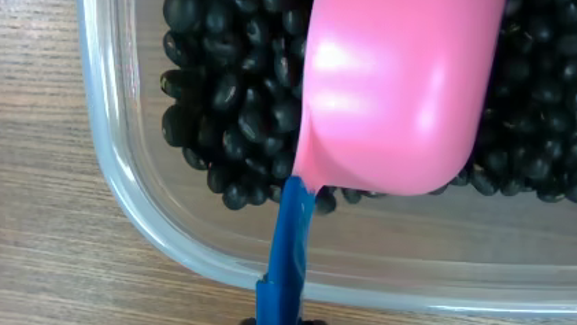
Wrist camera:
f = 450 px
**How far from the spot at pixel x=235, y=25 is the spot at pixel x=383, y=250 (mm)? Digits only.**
113

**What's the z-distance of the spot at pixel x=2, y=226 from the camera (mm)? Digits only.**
195

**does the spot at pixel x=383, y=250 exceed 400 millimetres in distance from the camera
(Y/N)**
N

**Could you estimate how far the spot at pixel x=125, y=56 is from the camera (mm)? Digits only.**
99

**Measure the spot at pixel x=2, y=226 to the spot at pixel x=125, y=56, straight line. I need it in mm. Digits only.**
142

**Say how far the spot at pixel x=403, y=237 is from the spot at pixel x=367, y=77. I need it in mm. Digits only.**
101

